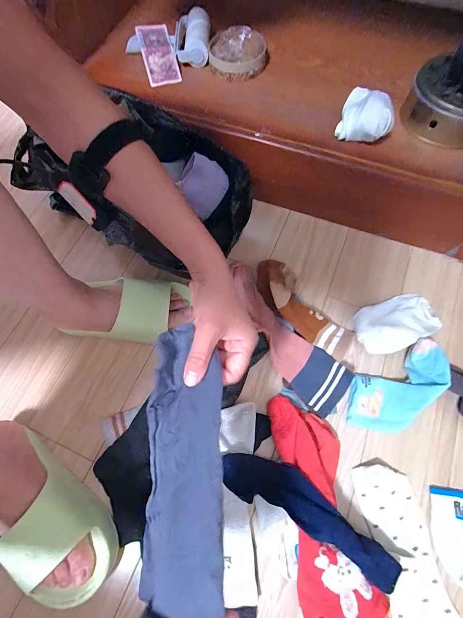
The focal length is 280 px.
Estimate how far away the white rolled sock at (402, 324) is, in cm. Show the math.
Endpoints: (356, 338), (433, 311)
True size ≈ 13.9 cm
Size in pixels = sqrt((433 - 356)^2 + (338 - 311)^2) = 82 px
Distance from the camera = focal length * true size / size in pixels = 280 * 13.9 / 82 = 47.5 cm
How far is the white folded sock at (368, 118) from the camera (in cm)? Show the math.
Endpoints: (336, 126), (393, 126)
True size ≈ 8.9 cm
Size in pixels = 393 - 336 = 57 px
Distance from the camera = focal length * true size / size in pixels = 280 * 8.9 / 57 = 43.7 cm
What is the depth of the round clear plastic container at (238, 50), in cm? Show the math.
Endpoints: (208, 53), (267, 53)
True size ≈ 11.0 cm
Size in pixels = 267 - 208 = 59 px
Distance from the camera = focal length * true size / size in pixels = 280 * 11.0 / 59 = 52.2 cm
